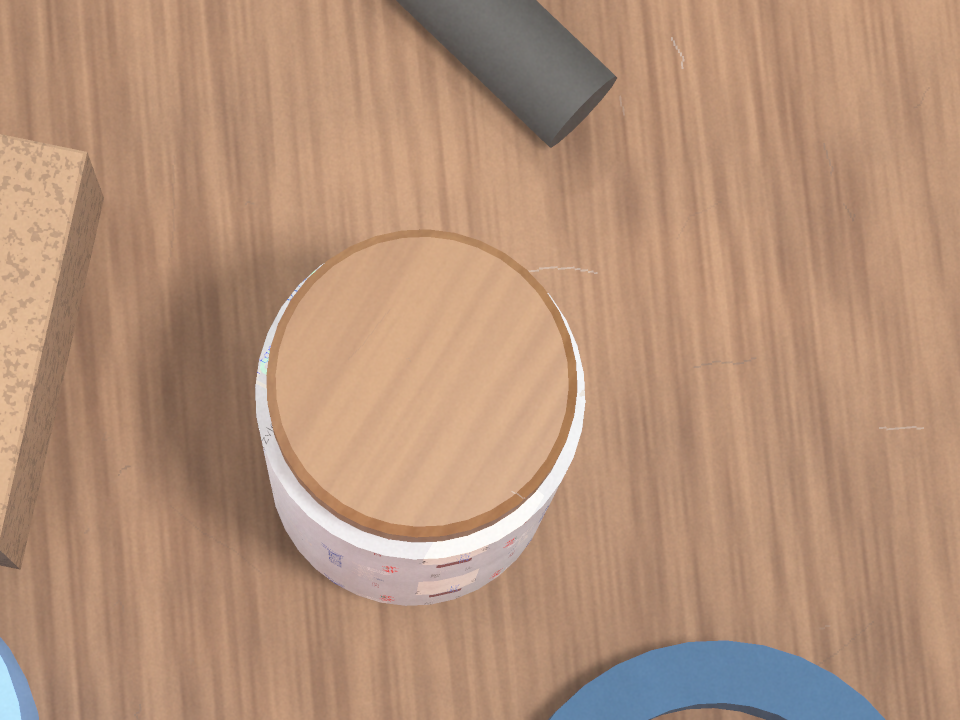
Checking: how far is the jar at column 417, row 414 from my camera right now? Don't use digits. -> Six hundred ninety millimetres.
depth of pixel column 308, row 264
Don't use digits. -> Eight hundred forty millimetres.
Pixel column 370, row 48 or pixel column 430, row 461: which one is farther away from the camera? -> Pixel column 370, row 48.
